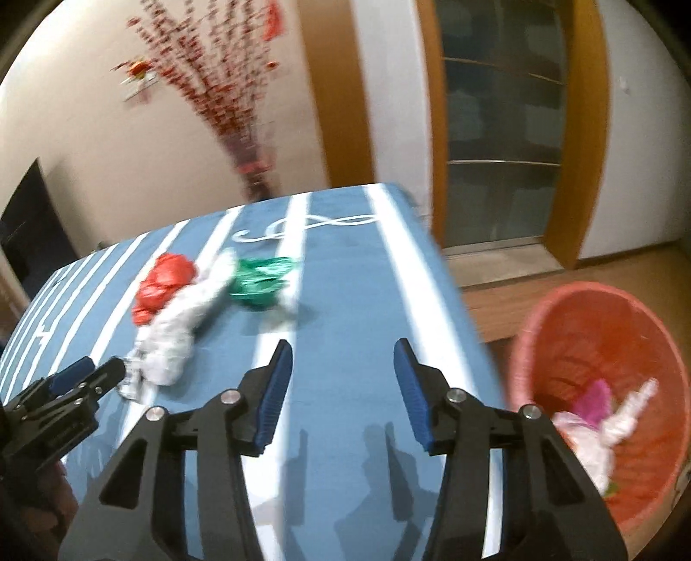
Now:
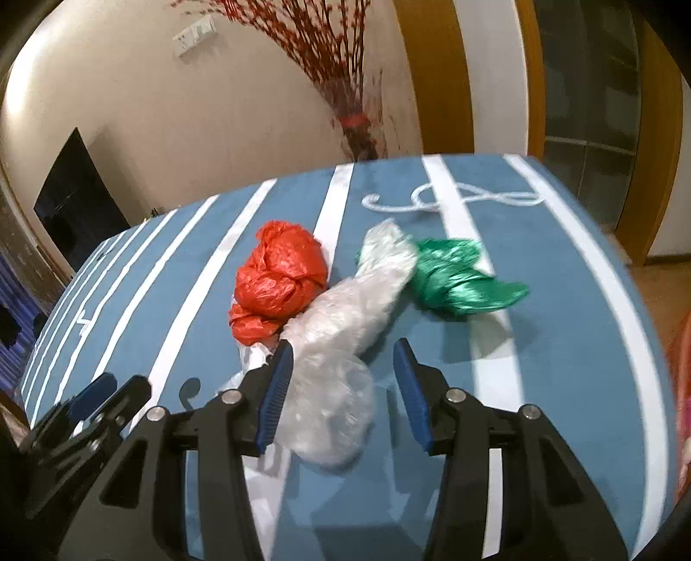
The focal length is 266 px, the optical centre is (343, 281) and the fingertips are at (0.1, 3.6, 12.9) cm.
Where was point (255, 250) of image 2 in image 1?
[150, 271]
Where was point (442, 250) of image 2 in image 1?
[266, 265]
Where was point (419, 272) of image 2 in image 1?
[234, 279]
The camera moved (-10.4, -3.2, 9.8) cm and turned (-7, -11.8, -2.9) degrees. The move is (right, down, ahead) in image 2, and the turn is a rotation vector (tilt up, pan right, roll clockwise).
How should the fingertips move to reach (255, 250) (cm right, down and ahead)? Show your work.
In image 1: (150, 271)
Lens distortion: too large to triangulate
Depth by eye ~ 19.2 cm
Right of the camera ~ -6.7 cm
Down from the camera ~ -2.3 cm
Offset = (right, down, depth) - fingertips = (-6.7, -2.3, 19.2) - (0.1, 3.6, 12.9) = (-6.8, -5.9, 6.3) cm
Between the fingers? no
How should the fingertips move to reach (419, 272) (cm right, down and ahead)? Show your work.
In image 1: (234, 279)
Lens distortion: too large to triangulate
Depth by eye ~ 16.9 cm
Right of the camera ~ 5.0 cm
Down from the camera ~ -0.6 cm
Offset = (right, down, depth) - fingertips = (5.0, -0.6, 16.9) - (0.1, 3.6, 12.9) = (4.9, -4.2, 4.0) cm
Between the fingers? no
